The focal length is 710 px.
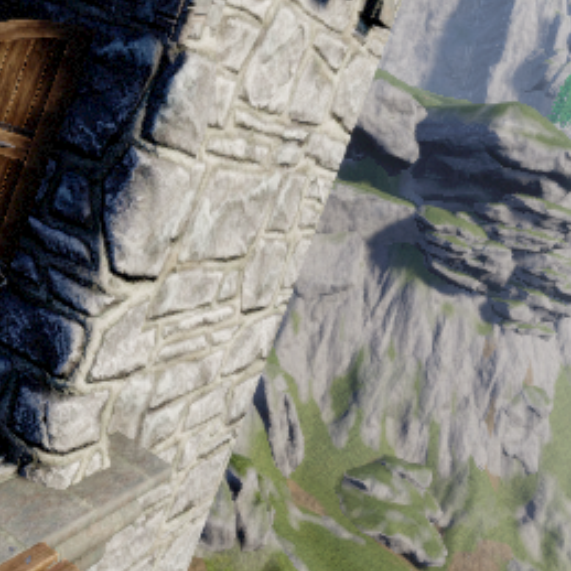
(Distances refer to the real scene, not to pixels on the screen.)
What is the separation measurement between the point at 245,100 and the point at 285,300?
2.80 m

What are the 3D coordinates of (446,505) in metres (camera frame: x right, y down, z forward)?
(16.99, 21.82, 77.84)

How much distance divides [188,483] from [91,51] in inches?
173

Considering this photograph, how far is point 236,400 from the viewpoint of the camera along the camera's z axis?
24.3 ft

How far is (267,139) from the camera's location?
5.57 meters

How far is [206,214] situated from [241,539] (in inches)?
1699

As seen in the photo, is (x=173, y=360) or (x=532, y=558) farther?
(x=532, y=558)

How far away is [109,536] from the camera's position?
209 inches

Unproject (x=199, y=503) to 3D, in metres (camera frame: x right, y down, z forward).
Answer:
(-0.80, 2.05, 7.75)

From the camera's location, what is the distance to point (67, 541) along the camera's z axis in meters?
4.96

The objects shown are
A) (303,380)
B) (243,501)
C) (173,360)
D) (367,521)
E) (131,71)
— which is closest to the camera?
(131,71)

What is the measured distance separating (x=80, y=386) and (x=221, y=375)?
2.31 meters

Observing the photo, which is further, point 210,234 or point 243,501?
point 243,501

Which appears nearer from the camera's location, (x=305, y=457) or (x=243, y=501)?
(x=243, y=501)

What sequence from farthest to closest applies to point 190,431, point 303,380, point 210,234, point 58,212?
point 303,380
point 190,431
point 210,234
point 58,212

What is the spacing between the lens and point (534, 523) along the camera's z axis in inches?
3215

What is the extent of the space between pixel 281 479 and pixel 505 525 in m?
26.8

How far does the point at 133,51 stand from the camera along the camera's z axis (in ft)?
13.7

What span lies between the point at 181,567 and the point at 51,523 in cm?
390

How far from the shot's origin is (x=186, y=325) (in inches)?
229

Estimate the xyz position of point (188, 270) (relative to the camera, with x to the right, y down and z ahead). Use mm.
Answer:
(-703, -162, 5445)

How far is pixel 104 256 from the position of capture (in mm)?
4399

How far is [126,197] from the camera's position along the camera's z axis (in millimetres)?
4297
